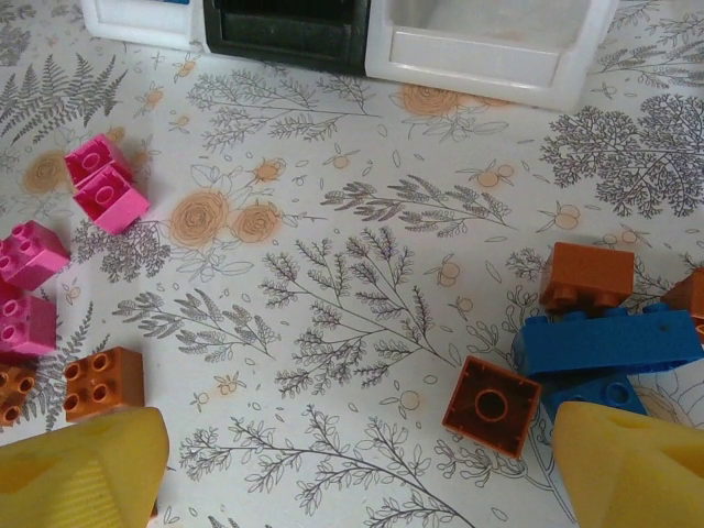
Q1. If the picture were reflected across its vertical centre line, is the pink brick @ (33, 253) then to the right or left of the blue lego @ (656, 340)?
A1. Right.

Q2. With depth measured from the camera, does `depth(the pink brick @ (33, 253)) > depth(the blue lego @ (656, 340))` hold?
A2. Yes.

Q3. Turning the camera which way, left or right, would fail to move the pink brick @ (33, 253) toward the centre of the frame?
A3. Right.

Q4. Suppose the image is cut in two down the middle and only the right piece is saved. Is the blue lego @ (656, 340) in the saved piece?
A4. Yes.

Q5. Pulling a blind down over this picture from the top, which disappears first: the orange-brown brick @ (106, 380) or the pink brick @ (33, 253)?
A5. The pink brick.

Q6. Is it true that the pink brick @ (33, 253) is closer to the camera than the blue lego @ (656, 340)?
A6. No.

